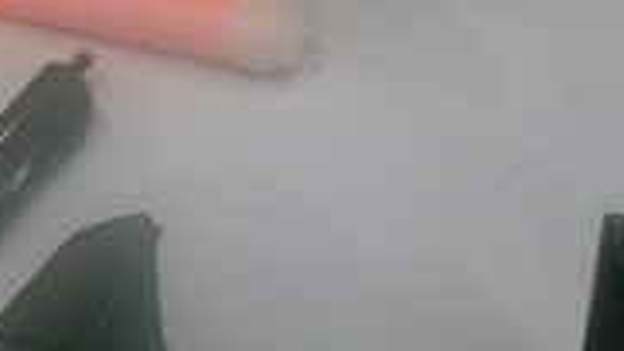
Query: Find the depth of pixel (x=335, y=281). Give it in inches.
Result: 6.0 in.
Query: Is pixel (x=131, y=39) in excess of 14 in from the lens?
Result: no
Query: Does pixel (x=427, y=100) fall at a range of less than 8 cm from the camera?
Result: no
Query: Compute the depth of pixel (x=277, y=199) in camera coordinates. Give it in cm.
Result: 16.6 cm or so.
